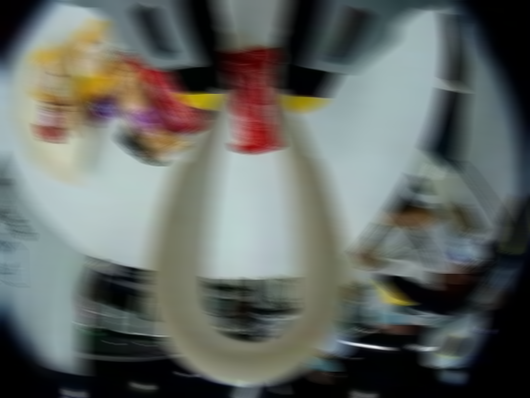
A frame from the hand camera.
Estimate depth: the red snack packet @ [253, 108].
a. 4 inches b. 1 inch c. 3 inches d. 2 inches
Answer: a
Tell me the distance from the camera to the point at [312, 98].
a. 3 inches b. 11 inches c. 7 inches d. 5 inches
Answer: a
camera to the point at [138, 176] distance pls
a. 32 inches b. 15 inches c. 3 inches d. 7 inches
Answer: d
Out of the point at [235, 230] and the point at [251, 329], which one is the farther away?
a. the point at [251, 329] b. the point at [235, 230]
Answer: a
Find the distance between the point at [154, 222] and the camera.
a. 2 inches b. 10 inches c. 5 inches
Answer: b
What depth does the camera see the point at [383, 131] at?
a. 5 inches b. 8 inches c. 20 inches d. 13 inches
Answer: a
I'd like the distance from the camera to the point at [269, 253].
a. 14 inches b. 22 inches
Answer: a
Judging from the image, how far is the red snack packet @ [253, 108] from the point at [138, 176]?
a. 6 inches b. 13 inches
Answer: a
